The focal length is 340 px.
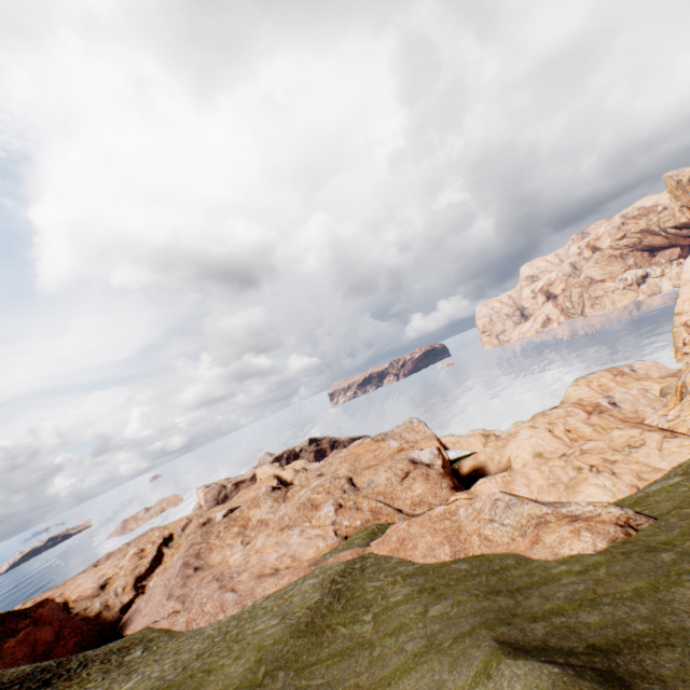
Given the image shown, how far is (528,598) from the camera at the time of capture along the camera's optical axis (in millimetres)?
13023

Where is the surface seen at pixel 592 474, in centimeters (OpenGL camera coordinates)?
(1702, -894, -2373)

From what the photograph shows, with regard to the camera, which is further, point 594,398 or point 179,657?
point 594,398

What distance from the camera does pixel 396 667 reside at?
11.8m

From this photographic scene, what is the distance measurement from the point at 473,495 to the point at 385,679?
2051 cm

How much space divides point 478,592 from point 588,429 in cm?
2408

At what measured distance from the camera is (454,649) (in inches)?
419

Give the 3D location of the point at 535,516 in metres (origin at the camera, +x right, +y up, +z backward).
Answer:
(10.89, -9.84, -19.75)

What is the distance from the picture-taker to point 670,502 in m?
18.1

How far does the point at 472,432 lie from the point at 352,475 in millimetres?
32288

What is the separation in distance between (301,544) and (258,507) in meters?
24.3

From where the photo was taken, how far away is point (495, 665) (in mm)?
8180

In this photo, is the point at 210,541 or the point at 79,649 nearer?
the point at 79,649

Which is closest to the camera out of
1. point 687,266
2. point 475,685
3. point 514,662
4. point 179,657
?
point 514,662

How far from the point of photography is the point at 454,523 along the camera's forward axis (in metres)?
24.0

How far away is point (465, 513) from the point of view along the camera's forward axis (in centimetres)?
2428

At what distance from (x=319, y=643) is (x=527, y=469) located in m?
20.2

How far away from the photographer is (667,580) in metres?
11.5

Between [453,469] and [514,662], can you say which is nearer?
[514,662]

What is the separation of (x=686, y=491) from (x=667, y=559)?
26.8 ft

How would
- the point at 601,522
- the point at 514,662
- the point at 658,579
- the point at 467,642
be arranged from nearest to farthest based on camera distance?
the point at 514,662, the point at 467,642, the point at 658,579, the point at 601,522

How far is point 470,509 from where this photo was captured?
23969 millimetres

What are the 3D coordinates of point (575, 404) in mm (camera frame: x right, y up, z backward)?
(23769, -6179, -35625)
